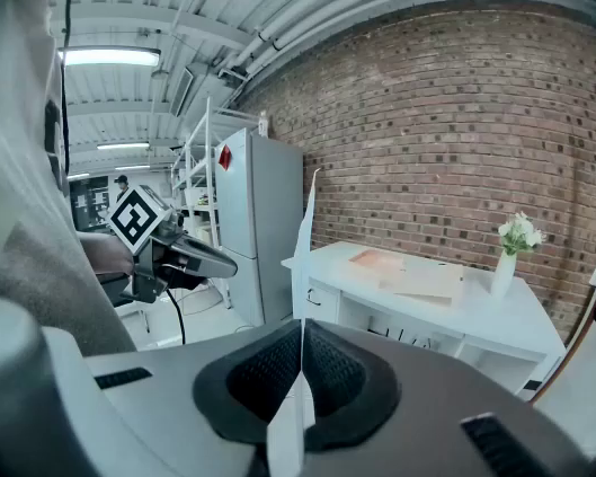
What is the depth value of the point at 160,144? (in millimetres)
about 3628 millimetres
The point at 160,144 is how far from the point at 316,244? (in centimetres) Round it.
about 521 centimetres
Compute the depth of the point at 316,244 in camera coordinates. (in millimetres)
about 1517 millimetres
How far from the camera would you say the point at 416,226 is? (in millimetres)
about 905 millimetres
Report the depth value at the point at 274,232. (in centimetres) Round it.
about 126 centimetres
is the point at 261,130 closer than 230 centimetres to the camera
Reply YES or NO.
YES
